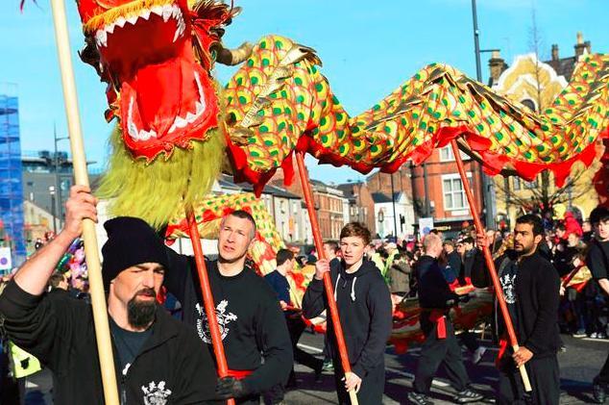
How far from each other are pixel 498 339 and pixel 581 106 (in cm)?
244

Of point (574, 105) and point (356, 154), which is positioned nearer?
point (356, 154)

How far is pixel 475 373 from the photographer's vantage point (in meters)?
11.8

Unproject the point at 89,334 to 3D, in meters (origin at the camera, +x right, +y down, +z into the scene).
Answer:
(-0.82, 0.50, 3.62)

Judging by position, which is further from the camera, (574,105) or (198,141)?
(574,105)

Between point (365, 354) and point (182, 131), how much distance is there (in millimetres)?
2477

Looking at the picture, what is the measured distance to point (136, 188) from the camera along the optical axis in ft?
17.1

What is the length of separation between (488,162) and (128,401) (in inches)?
210

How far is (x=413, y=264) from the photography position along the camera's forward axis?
693 inches

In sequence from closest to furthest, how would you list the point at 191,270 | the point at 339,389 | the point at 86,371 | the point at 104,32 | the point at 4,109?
the point at 86,371 < the point at 104,32 < the point at 191,270 < the point at 339,389 < the point at 4,109

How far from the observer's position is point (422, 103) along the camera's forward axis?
7875mm

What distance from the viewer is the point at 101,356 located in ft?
11.2

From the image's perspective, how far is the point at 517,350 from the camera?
727 cm

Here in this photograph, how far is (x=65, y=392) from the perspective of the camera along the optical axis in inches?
140

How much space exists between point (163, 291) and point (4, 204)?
4067 cm

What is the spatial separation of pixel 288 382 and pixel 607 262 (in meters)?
4.35

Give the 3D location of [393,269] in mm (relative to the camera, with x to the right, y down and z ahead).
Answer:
(1674, 1267, 17891)

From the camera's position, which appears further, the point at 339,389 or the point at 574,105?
the point at 574,105

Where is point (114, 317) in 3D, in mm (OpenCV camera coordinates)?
(-748, 454, 3744)

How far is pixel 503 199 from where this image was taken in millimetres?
46188

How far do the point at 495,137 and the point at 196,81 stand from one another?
3691 millimetres

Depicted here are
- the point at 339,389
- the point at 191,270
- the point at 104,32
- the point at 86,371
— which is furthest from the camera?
the point at 339,389

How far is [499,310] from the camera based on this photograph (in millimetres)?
7785
